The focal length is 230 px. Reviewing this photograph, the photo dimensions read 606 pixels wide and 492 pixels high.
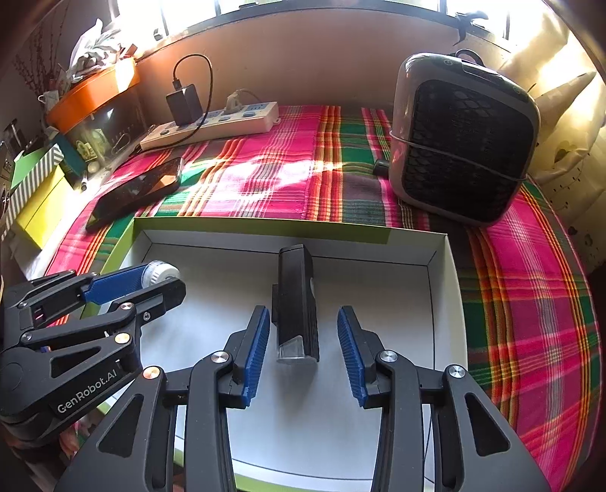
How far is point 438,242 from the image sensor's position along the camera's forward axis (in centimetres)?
12.7

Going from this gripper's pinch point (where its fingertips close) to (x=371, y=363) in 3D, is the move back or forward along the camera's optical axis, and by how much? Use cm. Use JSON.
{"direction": "back", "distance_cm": 5.6}

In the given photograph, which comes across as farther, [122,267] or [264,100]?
[264,100]

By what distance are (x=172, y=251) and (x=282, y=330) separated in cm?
12.8

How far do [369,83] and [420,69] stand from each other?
291 millimetres

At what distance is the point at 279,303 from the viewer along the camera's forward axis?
0.12 metres

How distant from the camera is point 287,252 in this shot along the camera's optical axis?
136mm

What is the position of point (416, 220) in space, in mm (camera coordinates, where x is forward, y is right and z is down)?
(177, 96, -27)

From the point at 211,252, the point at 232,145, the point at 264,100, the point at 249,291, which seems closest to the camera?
the point at 249,291

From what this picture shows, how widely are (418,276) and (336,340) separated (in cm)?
7.1

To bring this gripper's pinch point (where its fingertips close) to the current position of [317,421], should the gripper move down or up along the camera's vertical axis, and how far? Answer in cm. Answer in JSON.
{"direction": "down", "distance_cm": 5.5}

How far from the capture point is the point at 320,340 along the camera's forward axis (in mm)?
129

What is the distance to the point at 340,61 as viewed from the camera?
300 millimetres

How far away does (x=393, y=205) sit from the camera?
0.19 meters

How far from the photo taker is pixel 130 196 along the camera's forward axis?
0.754 feet

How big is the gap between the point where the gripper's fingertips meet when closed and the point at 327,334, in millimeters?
18

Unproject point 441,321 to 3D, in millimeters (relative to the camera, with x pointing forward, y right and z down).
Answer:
(115, 83, 40)

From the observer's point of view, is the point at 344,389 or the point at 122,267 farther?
the point at 122,267

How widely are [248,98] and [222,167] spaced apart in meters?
0.19

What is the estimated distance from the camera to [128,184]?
25.2 cm

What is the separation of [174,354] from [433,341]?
16.6 centimetres

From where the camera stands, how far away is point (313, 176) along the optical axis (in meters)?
0.22

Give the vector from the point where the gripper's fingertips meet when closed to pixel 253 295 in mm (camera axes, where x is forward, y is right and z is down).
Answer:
(20, -33, -9)

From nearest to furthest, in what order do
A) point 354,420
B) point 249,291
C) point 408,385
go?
point 408,385 < point 354,420 < point 249,291

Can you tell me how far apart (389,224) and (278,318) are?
0.12 metres

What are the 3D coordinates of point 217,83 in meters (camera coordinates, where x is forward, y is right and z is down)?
(0.366, -0.174, -0.354)

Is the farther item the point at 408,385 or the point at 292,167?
the point at 292,167
